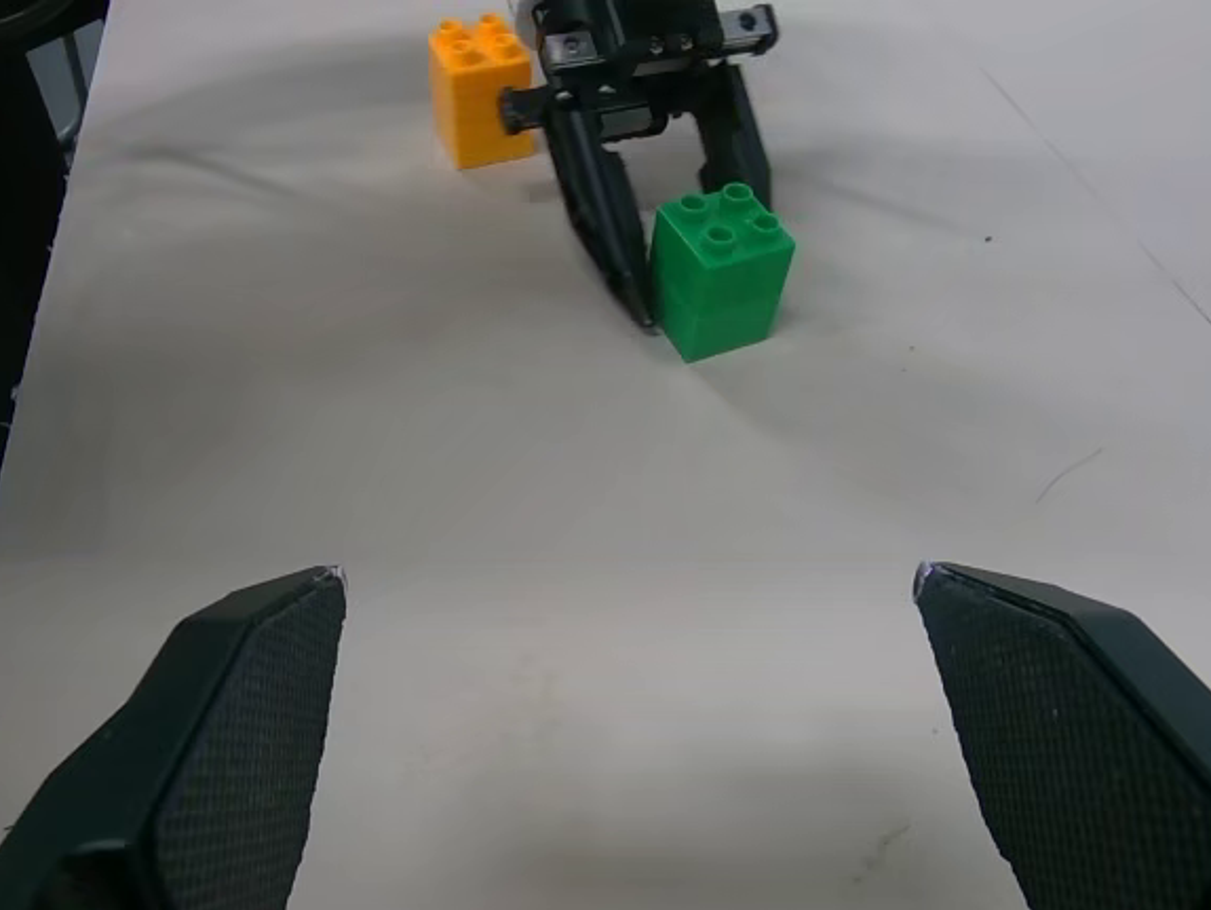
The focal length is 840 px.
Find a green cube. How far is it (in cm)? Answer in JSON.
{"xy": [720, 271], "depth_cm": 23.1}
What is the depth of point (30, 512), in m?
0.219
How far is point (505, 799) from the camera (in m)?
0.177
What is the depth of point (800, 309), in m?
0.273
